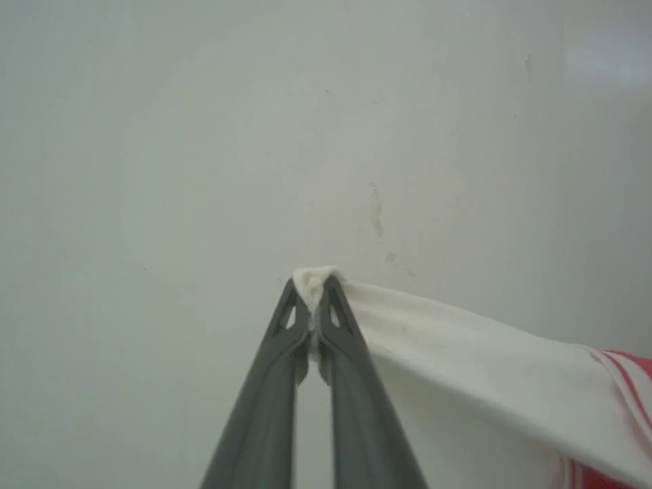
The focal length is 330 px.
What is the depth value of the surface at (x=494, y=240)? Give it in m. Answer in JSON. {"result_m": 0.570}
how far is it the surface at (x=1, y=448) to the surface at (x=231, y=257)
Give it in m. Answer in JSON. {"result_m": 0.431}
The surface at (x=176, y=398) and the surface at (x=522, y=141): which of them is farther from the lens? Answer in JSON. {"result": "surface at (x=522, y=141)"}
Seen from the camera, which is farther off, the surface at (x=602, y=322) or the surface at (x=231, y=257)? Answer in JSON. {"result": "surface at (x=602, y=322)"}
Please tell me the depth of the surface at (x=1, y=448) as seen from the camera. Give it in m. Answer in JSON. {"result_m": 0.439}
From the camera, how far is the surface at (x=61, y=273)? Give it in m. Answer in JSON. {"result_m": 0.453}
